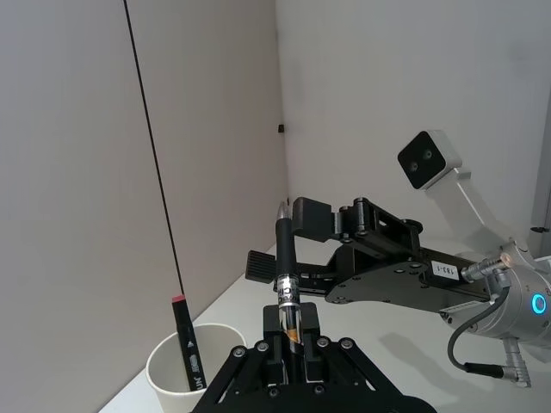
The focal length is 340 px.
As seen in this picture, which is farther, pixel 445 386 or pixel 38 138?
pixel 445 386

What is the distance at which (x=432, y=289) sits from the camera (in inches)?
8.39

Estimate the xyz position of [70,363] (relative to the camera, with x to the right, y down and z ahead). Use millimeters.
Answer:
(-214, 168, 348)

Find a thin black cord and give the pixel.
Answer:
[157, 164]

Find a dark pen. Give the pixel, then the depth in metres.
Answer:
(284, 268), 0.174 metres

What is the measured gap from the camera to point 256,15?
648 millimetres

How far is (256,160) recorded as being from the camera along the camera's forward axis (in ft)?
2.27

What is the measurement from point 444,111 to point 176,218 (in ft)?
1.76

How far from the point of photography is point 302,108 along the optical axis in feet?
2.48

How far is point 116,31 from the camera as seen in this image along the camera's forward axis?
15.05 inches

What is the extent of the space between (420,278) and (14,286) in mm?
335

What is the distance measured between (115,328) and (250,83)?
472 mm

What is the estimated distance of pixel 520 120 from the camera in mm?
614

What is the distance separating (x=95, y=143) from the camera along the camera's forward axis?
368mm

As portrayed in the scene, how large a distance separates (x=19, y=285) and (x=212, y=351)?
0.609 ft

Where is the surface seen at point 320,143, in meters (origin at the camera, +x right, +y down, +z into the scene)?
(0.099, -0.131, 0.765)

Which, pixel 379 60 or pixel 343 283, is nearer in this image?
pixel 343 283

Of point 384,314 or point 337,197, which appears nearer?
point 384,314

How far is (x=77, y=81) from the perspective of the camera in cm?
34.6

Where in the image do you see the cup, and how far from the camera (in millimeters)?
[172, 379], 310 millimeters
